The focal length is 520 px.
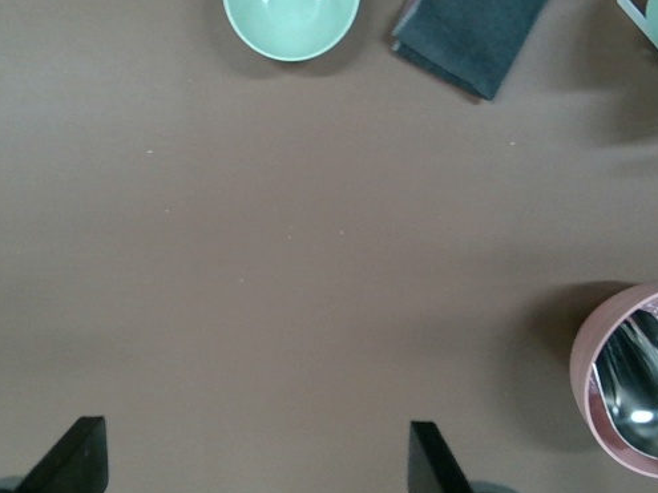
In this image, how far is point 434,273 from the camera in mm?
558

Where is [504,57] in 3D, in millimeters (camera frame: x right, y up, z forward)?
(168, 181, 502)

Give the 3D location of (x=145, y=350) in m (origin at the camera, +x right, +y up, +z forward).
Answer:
(-0.204, -0.115, 0.558)

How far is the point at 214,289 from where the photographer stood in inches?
21.62

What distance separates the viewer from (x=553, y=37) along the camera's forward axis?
519mm

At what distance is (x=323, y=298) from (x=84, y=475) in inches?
16.95

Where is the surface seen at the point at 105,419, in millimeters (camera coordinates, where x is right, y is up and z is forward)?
(-256, -198, 571)

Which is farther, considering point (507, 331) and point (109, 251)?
point (507, 331)

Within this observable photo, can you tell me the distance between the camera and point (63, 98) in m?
0.50

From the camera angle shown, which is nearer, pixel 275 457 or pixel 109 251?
pixel 109 251

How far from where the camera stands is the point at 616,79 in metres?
0.53

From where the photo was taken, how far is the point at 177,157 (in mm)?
521

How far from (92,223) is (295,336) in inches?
9.81

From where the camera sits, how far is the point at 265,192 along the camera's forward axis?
532mm

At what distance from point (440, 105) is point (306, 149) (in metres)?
0.14

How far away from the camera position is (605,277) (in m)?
0.57

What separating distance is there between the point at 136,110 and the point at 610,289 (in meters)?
0.54

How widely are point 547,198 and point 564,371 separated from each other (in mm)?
196

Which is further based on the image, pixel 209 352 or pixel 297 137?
pixel 209 352

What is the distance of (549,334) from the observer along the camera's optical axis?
579 millimetres

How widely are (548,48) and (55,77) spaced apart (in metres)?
0.49
